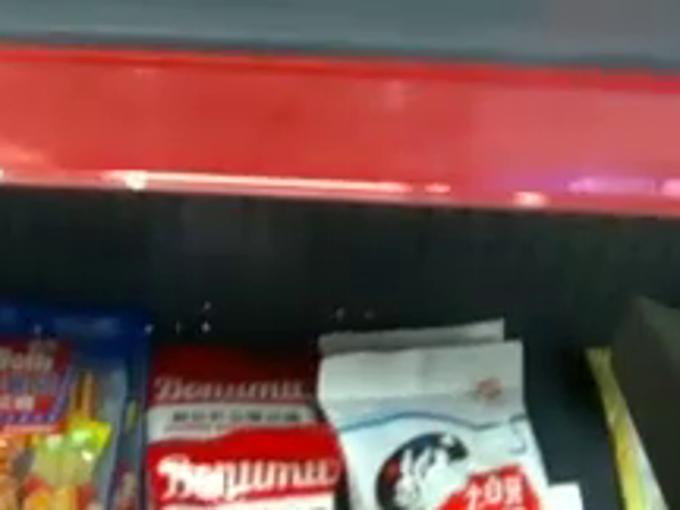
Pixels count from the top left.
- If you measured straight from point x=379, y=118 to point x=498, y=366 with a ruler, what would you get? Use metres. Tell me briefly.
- approx 0.432 m
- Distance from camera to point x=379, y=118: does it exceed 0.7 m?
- no
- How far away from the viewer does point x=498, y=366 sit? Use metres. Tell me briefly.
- Approximately 0.719 m.
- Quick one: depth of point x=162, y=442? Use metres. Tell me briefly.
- Roughly 0.655 m.
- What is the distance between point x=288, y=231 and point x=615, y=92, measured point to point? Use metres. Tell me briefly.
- roughly 0.424 m
